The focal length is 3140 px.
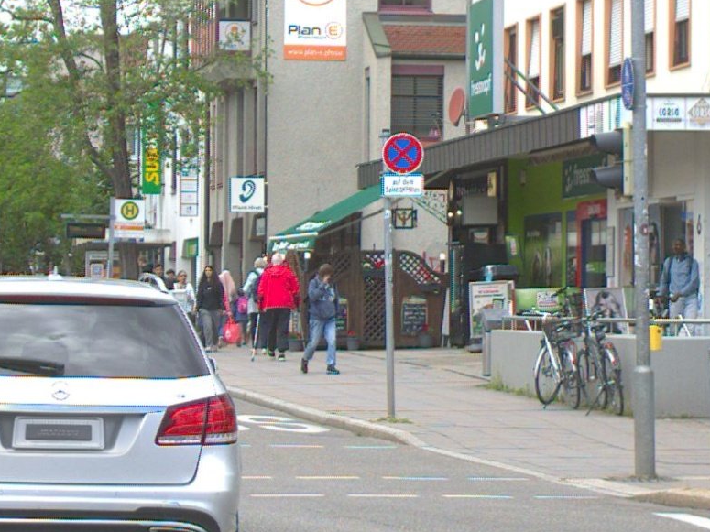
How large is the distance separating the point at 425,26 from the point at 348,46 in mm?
1942

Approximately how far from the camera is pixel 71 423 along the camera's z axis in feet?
44.9

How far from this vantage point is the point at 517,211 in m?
59.6

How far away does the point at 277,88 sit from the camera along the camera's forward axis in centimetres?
7902

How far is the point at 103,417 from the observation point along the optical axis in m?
13.6

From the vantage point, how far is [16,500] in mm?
13508

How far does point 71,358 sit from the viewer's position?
13.7 m

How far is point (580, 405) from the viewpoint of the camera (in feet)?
112

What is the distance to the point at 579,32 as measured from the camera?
2263 inches

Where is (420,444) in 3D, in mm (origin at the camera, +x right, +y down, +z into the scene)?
(576, 1567, 27775)

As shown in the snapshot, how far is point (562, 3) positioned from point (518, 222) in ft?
19.0

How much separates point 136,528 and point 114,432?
1.43 ft

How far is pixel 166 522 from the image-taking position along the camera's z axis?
13716 mm

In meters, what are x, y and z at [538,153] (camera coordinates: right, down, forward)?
(3.46, -2.11, 59.50)

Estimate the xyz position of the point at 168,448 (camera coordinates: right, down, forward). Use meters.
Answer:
(-0.82, 0.80, 13.76)
